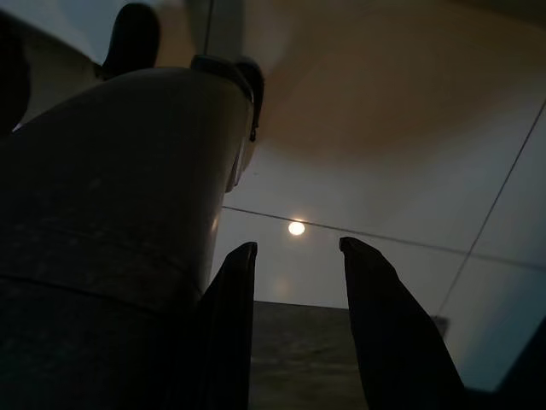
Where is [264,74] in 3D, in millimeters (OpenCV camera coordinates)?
(-13, -193, 541)

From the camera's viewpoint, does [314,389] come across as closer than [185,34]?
No

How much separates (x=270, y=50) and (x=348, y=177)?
247mm

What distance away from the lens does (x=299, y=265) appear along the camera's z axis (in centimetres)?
68.3

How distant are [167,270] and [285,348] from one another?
74.4 centimetres

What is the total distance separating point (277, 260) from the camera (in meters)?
0.680

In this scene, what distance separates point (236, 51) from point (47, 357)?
1.692ft

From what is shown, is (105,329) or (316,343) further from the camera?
(316,343)

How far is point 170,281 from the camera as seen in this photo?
0.284 feet

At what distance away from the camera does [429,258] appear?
67.6 cm

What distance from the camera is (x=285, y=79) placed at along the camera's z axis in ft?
1.780

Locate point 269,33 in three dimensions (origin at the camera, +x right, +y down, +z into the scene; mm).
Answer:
(-6, -244, 514)

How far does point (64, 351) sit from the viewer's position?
0.247 feet

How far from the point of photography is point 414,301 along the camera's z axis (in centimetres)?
8.0

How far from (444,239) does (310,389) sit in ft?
1.539

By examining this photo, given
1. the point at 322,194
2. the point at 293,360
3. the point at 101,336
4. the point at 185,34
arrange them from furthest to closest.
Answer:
the point at 293,360, the point at 322,194, the point at 185,34, the point at 101,336

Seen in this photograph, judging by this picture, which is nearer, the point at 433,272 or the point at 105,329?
the point at 105,329

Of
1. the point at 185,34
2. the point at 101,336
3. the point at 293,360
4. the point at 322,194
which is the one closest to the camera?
the point at 101,336

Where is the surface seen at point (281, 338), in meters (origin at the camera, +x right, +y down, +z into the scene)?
(0.018, 0.304, 0.750)

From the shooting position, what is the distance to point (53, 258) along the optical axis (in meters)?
0.085

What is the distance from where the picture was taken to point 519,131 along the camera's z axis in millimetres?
585

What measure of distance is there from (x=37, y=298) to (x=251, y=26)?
50.9 cm

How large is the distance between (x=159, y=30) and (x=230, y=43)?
0.102 metres
